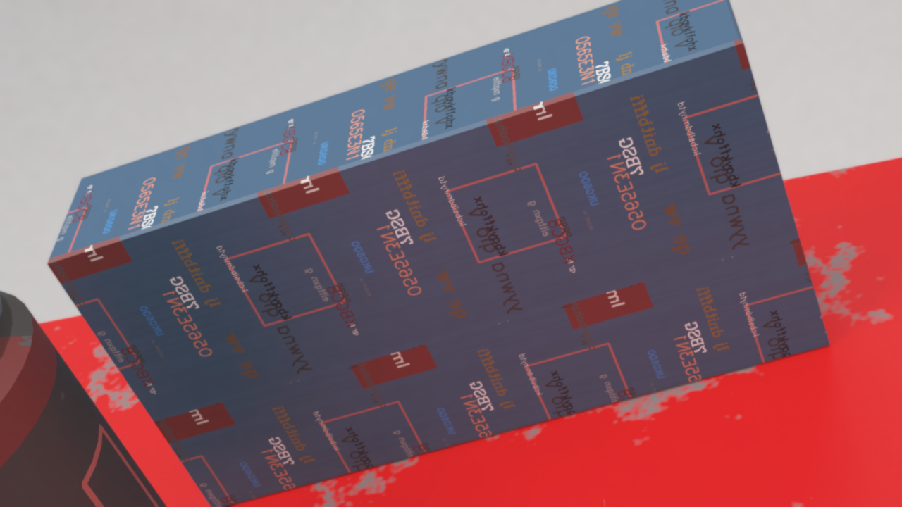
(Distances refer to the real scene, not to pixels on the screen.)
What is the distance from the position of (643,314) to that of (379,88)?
8.6cm

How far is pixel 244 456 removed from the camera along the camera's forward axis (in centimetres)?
38.1

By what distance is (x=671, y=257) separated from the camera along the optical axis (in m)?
0.340

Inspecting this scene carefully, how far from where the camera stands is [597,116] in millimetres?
317

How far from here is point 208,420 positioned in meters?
0.373

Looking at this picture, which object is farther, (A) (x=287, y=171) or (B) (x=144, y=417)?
(B) (x=144, y=417)

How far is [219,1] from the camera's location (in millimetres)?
2415

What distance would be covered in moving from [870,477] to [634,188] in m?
0.084

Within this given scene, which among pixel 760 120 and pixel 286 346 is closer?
pixel 760 120

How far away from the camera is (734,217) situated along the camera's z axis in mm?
333

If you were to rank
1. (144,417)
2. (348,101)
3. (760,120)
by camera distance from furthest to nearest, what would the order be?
(144,417)
(348,101)
(760,120)

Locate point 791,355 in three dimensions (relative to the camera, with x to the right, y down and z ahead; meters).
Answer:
(0.086, 0.026, 0.359)

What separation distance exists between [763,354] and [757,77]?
51.67 inches

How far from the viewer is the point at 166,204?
34.3cm

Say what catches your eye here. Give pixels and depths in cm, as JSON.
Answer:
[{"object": "box", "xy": [449, 251], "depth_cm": 34.0}]

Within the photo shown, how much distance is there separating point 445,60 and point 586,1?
63.41 inches

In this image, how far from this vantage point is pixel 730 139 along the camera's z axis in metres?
0.320

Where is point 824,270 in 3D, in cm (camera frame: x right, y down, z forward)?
(10.0, 0.4, 37.9)
